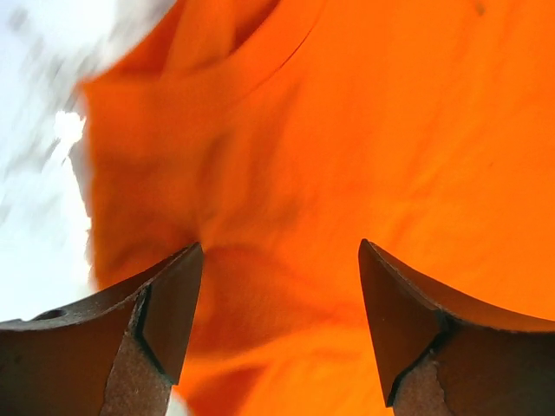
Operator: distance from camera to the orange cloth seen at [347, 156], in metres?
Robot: 0.165 metres
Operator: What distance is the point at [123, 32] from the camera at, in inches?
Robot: 4.8 inches
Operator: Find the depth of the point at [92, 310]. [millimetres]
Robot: 77 millimetres
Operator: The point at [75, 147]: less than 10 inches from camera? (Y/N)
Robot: Y
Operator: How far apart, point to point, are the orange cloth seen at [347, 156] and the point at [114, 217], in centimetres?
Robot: 10.8 centimetres
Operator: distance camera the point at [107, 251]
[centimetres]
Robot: 14.0 centimetres
